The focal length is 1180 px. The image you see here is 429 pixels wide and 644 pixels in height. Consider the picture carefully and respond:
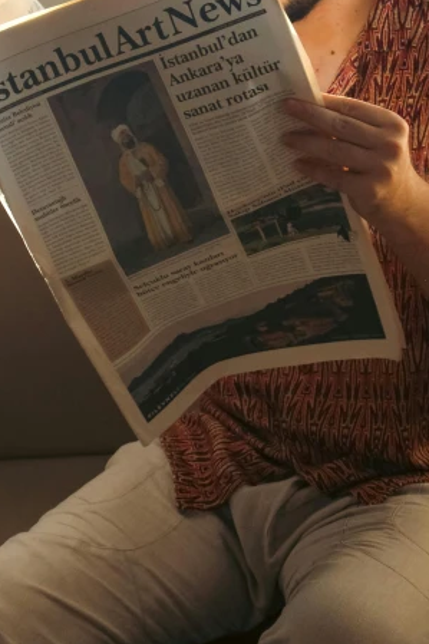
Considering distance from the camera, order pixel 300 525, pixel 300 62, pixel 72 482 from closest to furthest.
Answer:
1. pixel 300 62
2. pixel 300 525
3. pixel 72 482

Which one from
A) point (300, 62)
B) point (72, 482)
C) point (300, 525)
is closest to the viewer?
point (300, 62)

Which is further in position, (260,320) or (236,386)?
(236,386)

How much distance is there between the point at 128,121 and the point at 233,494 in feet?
1.83

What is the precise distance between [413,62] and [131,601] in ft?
2.49

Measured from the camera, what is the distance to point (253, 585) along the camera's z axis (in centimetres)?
152

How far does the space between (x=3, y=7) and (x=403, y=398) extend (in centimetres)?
67

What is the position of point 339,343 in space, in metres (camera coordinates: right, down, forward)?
(0.14, 0.02, 1.32)

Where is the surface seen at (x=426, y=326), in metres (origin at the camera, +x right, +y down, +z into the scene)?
(0.26, 0.01, 1.45)

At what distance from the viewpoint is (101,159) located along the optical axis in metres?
1.24

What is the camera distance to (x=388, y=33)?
1.52m

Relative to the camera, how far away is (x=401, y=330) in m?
1.29

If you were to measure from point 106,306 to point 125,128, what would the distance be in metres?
0.20

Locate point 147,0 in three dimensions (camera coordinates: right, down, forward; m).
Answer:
(-0.07, -0.32, 1.16)

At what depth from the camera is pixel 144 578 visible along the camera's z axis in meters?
1.46

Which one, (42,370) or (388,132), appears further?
(42,370)

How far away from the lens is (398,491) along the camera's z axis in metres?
1.44

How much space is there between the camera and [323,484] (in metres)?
1.48

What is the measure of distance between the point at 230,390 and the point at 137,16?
595 millimetres

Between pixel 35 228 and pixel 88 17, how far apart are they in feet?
0.75

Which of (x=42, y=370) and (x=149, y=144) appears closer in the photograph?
(x=149, y=144)

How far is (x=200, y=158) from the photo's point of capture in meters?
1.22

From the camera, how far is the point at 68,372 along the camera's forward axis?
215 cm
